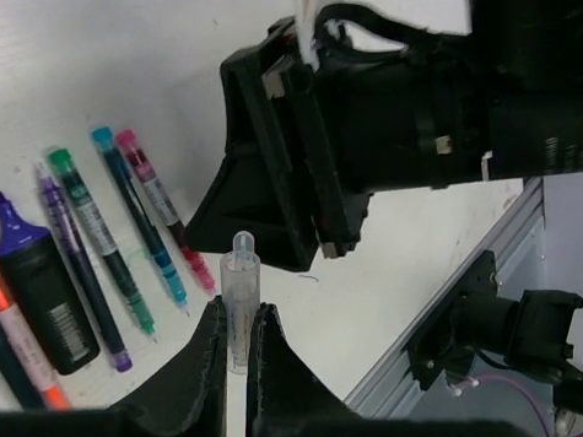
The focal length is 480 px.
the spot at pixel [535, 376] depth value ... 48.6 centimetres
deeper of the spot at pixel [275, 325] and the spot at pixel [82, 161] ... The spot at pixel [82, 161]
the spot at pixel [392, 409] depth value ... 49.1 centimetres
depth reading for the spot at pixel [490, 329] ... 51.1 centimetres
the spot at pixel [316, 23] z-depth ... 18.0 centimetres
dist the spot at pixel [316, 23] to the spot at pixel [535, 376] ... 45.4 centimetres
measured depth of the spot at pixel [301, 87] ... 17.8 centimetres
